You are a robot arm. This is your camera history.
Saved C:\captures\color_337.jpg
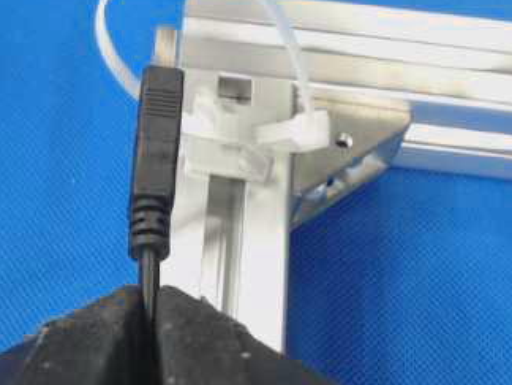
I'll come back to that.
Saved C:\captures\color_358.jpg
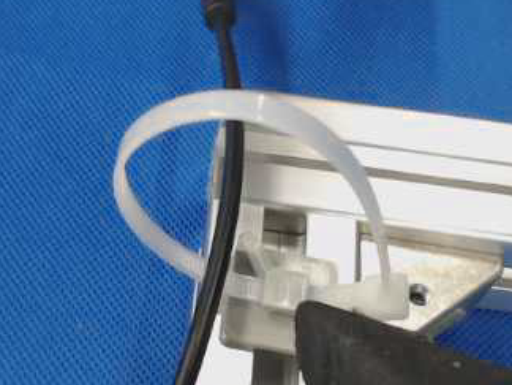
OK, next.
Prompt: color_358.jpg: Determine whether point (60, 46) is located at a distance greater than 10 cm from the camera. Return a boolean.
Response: True

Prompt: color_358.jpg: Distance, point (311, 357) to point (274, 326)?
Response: About 2.4 cm.

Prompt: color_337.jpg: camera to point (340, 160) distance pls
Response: About 23.7 cm.

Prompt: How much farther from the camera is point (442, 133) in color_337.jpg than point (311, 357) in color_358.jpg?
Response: 10.1 cm.

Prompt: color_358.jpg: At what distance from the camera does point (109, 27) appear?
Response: About 24.5 cm.

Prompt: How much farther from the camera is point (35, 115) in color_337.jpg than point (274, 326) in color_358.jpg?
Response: 8.6 cm.

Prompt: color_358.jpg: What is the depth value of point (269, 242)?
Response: About 19.3 cm.

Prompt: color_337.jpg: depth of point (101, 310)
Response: About 13.5 cm.

